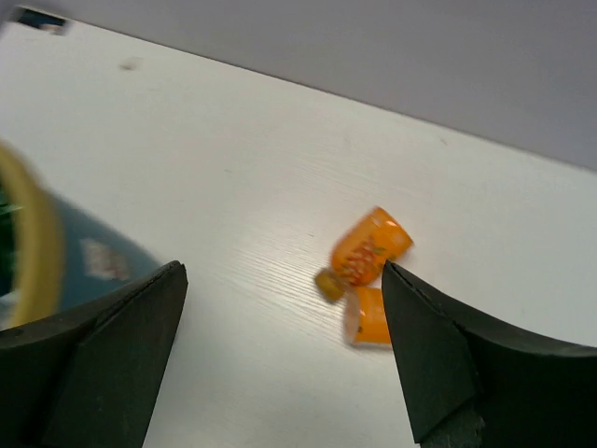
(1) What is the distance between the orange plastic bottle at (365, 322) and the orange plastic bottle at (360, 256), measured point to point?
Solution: roughly 73 mm
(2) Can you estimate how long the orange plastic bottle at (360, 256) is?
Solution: roughly 116 mm
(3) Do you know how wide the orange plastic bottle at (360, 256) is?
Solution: roughly 57 mm
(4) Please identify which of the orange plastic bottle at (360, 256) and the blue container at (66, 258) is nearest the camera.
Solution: the blue container
